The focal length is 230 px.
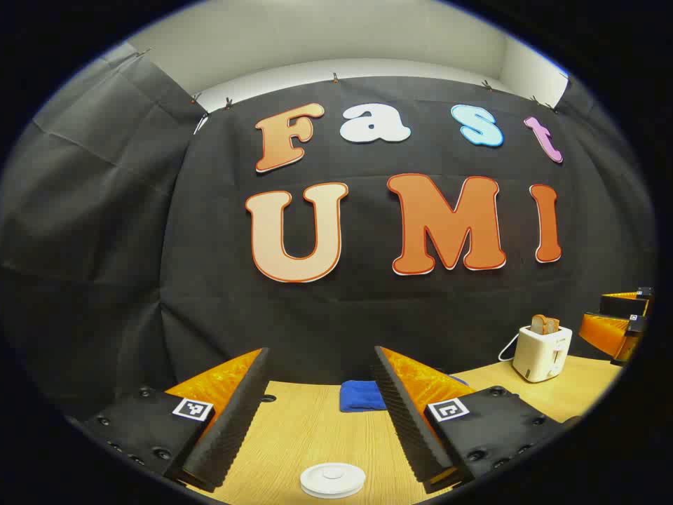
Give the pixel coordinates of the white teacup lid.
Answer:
[331,480]

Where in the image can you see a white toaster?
(541, 353)

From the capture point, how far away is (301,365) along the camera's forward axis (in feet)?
2.03

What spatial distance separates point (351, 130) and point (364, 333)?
2.459 ft

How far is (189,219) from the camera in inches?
25.48

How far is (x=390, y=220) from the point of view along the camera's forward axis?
61.5 cm

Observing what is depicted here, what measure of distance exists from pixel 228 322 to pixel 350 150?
0.75m

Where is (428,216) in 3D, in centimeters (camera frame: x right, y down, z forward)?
(25.8, -11.4, 58.3)

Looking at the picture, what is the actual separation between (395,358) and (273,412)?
20.18 inches

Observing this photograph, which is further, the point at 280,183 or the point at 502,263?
the point at 280,183

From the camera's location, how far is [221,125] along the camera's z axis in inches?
28.41

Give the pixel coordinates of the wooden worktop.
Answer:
[304, 435]

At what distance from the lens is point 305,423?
369 mm

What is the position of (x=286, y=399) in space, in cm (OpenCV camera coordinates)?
(-13.2, 47.1, 49.4)

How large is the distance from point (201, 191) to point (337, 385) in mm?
877

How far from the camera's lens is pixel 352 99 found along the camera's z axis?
709mm

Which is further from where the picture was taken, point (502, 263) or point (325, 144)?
point (325, 144)

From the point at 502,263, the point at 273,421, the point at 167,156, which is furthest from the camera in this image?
the point at 167,156

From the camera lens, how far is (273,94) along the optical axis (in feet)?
2.37

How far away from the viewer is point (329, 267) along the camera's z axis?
24.85 inches
